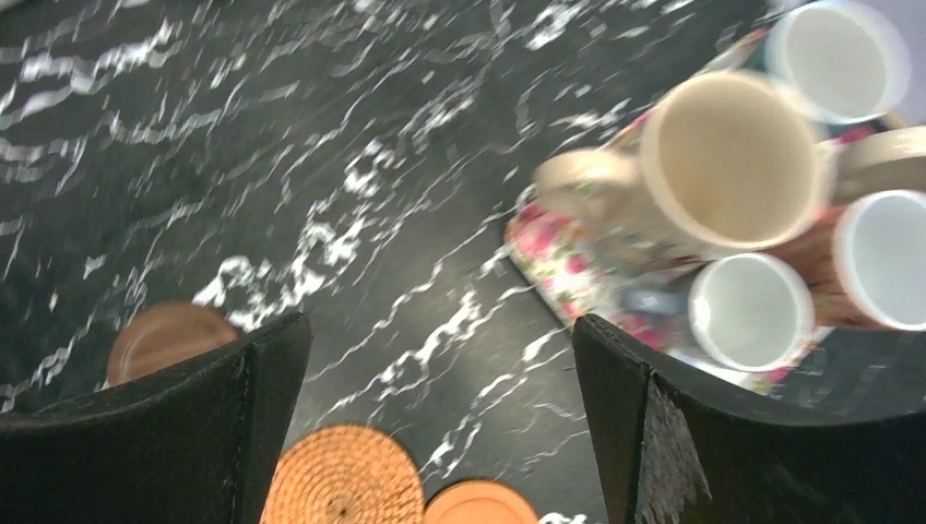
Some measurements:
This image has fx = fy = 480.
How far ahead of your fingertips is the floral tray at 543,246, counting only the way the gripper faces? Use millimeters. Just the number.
160

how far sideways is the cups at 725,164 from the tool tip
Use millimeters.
159 to the right

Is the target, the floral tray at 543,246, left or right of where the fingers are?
right

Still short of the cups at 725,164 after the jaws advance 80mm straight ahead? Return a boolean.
true

